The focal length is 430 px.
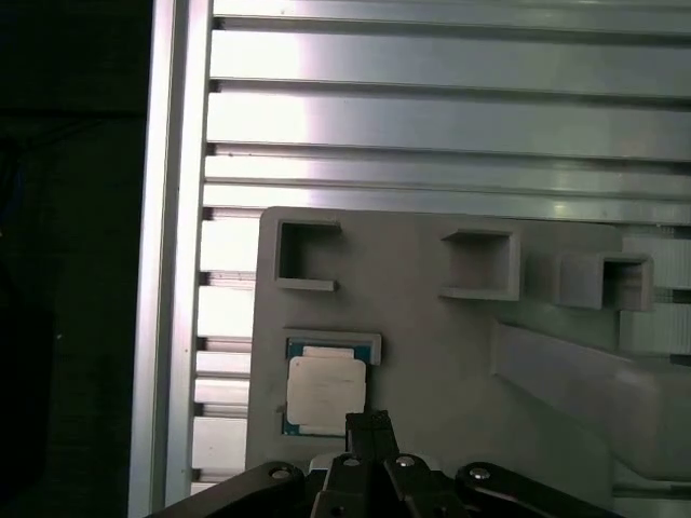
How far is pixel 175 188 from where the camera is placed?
264 mm

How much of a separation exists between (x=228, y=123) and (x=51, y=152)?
1.105 m

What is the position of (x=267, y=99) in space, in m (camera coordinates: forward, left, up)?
(0.265, 0.047, 0.102)

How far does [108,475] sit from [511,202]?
48.15 inches

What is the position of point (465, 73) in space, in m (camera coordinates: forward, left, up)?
(0.265, -0.076, 0.118)

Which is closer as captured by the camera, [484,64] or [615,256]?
[615,256]

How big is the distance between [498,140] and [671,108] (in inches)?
4.41

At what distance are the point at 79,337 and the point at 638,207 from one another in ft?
4.001

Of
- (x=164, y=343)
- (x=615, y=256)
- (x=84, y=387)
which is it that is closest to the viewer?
(x=615, y=256)

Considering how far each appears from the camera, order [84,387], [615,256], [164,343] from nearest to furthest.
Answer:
[615,256]
[164,343]
[84,387]

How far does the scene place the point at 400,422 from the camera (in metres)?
0.253

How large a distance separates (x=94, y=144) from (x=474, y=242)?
45.66 inches

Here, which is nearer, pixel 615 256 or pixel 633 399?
pixel 633 399

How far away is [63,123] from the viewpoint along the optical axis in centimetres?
103.4

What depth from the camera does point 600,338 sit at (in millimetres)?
255

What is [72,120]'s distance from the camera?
3.411 ft

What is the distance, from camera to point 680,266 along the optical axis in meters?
0.262

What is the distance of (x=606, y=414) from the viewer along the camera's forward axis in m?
0.133

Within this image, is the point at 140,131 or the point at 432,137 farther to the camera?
the point at 140,131

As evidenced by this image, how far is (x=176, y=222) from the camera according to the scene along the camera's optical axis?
0.264m

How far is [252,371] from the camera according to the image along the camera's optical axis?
25.4cm

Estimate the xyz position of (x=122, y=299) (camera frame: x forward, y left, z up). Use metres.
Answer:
(1.097, 0.568, -0.092)

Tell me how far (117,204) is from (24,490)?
74.3cm
